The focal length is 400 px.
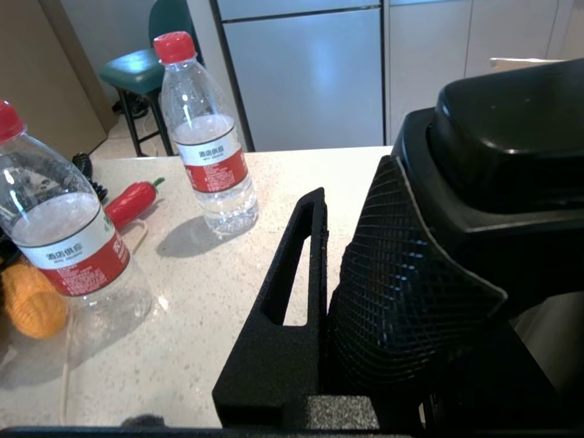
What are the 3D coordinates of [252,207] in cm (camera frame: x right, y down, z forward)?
(-4.5, -1.3, 46.3)

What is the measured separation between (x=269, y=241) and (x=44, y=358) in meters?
0.231

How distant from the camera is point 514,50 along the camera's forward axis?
149.5 centimetres

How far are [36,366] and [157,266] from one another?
136 millimetres

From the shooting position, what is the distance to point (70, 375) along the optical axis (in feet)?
1.139

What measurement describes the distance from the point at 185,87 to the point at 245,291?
198mm

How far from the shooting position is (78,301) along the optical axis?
341 mm

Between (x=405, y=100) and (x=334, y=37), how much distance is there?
41.4cm

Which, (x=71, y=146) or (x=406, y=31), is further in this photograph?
(x=71, y=146)

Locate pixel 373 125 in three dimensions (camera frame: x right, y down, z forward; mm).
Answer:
(380, -435, 1815)

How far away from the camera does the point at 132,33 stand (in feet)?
8.409

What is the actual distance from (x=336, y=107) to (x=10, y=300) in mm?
1603

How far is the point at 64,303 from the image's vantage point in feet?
1.243

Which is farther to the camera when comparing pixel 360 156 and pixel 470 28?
pixel 470 28

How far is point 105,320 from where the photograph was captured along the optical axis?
0.372 meters

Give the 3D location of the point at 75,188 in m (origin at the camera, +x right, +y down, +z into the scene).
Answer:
(-0.160, -0.022, 0.308)

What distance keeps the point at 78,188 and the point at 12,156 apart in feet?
0.154

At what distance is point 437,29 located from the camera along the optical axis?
1525 millimetres

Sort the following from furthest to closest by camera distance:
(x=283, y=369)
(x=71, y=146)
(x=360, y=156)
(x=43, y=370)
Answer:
(x=71, y=146), (x=360, y=156), (x=43, y=370), (x=283, y=369)

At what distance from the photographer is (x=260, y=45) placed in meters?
1.692

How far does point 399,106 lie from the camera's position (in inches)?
69.36

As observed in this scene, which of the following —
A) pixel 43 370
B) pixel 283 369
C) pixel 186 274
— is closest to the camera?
pixel 283 369

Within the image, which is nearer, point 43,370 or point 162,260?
point 43,370
